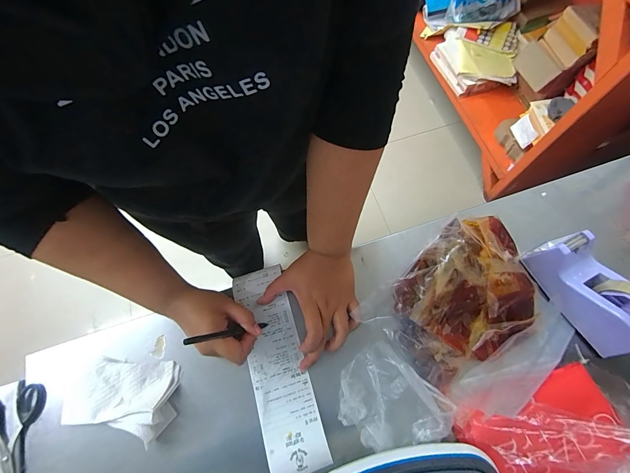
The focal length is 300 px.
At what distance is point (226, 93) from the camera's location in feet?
0.707

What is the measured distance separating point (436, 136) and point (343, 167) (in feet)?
4.959

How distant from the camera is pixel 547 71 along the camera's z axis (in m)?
1.152

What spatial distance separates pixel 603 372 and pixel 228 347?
474 millimetres

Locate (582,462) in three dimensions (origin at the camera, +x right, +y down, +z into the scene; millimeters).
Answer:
(311, 262, 348)

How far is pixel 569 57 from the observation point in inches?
43.11

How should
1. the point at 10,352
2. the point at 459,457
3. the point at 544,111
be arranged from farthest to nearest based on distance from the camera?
1. the point at 10,352
2. the point at 544,111
3. the point at 459,457

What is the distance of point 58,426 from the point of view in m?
0.407

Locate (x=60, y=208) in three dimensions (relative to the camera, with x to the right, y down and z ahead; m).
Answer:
(-0.291, -0.032, 0.344)

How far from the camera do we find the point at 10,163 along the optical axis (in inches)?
8.32

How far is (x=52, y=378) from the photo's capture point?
16.75 inches

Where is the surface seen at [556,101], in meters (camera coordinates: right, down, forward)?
(0.868, -0.483, 1.080)

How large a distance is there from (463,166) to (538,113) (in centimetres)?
40.0

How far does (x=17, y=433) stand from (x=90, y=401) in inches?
4.08

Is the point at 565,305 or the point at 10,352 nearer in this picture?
the point at 565,305

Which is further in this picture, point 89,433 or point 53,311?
point 53,311

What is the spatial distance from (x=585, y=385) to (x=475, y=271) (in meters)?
0.194

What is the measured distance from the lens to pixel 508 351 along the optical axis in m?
0.414

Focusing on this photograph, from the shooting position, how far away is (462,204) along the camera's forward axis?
1462 mm

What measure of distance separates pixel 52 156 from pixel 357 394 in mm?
413

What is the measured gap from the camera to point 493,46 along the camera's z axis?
1.330 meters

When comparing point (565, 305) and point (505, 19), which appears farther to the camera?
point (505, 19)

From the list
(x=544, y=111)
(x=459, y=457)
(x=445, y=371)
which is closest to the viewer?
(x=459, y=457)
